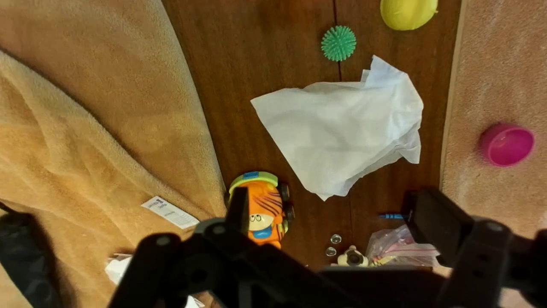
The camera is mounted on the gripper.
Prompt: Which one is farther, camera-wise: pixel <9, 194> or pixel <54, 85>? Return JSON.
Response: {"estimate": "pixel <9, 194>"}

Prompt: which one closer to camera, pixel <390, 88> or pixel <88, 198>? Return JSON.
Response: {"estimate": "pixel <390, 88>"}

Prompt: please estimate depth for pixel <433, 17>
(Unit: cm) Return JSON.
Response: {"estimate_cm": 36.3}

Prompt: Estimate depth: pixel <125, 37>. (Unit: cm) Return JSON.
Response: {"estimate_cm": 37.2}

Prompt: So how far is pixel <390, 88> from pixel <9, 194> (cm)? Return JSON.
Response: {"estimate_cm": 54.9}

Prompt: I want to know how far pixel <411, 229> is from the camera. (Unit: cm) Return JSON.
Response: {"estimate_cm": 50.9}

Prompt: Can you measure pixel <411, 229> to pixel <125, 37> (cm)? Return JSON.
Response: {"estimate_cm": 49.5}

